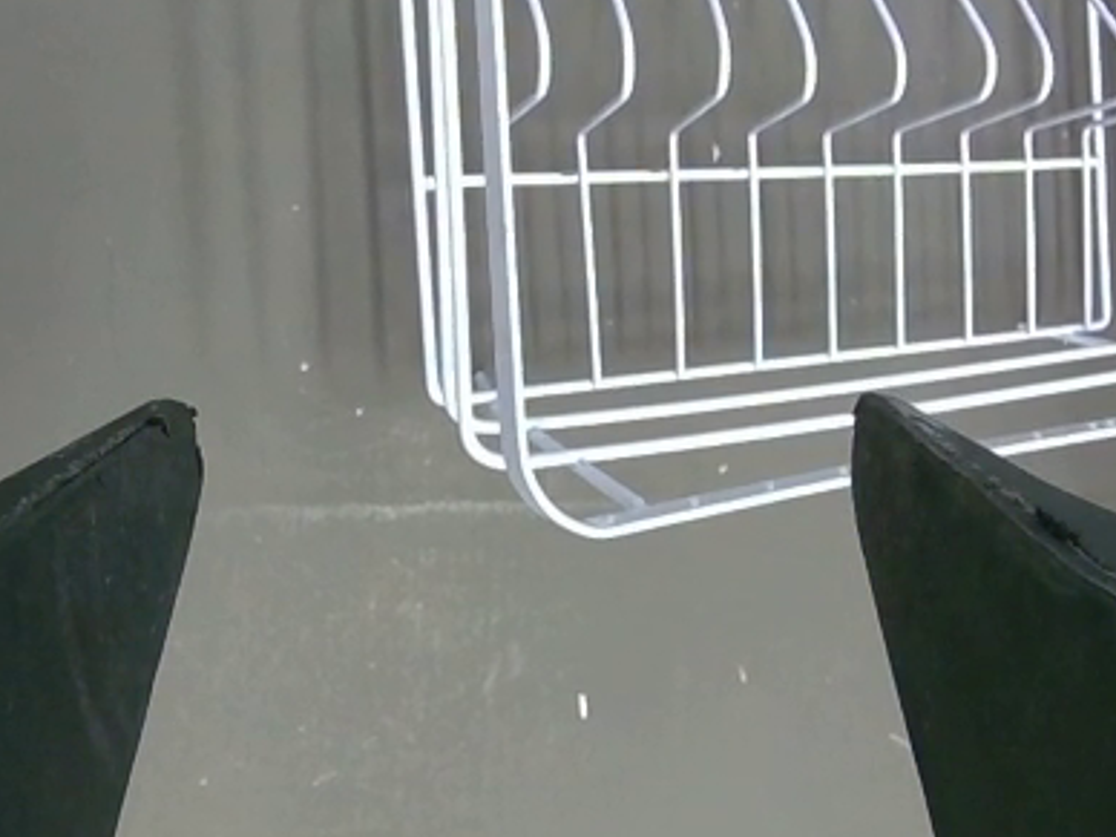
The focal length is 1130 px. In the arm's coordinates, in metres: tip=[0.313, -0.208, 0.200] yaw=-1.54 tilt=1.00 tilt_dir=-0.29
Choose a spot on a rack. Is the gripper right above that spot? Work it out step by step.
Rack: pixel (826, 90)
Going straight down, the gripper lands at: (238, 382)
Gap right in the image: about 0.201 m
Gap up in the image: about 0.100 m
Image right, in the arm's axes = (cos(yaw), sin(yaw)) = (cos(-1.54), sin(-1.54)) = (0.031, -1.000)
Image up, in the arm's axes = (-sin(yaw), cos(yaw)) = (1.000, 0.031)
Move = gap right * image right + gap up * image up = 0.201 * (0.031, -1.000) + 0.100 * (1.000, 0.031) = (0.106, -0.198) m
Target = tip + move = (0.313, -0.208) + (0.106, -0.198) = (0.419, -0.406) m
Length of the move = sqrt(0.106^2 + (-0.198)^2) = 0.225 m
Lined up (within 0.02 m)? 0.225 >= 0.02, so no
